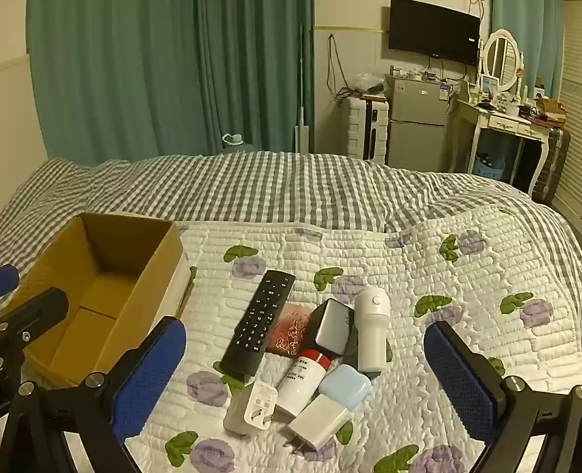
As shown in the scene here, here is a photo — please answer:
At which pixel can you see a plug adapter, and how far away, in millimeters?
(253,406), 234 millimeters

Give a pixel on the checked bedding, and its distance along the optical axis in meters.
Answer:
(260, 190), 0.532 meters

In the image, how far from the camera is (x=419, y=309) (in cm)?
33.2

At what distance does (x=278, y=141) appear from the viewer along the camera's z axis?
2.322 metres

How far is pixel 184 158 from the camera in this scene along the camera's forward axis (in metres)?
0.678

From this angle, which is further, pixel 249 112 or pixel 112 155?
pixel 249 112

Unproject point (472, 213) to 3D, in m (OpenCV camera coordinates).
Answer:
(0.282, -0.037, 0.385)

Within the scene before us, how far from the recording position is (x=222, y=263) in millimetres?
413

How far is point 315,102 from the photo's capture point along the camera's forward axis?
2.067 meters

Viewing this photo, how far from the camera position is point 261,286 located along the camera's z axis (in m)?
0.374

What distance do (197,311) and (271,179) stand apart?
310 millimetres

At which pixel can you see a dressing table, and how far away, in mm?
(506, 120), 1447 mm

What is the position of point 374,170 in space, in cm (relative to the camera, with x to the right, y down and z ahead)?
(18.6, -14.8, 61.5)

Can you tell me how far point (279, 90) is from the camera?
2.088m

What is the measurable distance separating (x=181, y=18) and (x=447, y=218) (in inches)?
85.23

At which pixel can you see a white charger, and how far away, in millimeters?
[318, 423], 237 millimeters

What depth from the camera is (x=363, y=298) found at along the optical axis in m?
0.322

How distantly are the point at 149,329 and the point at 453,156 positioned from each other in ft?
7.712

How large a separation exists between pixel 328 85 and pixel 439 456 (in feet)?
7.390

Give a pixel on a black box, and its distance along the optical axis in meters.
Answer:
[330, 332], 0.309 meters

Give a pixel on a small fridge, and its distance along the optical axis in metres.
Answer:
(416, 125), 1.701 metres

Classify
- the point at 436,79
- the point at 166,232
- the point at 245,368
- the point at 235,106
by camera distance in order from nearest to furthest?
1. the point at 245,368
2. the point at 166,232
3. the point at 436,79
4. the point at 235,106
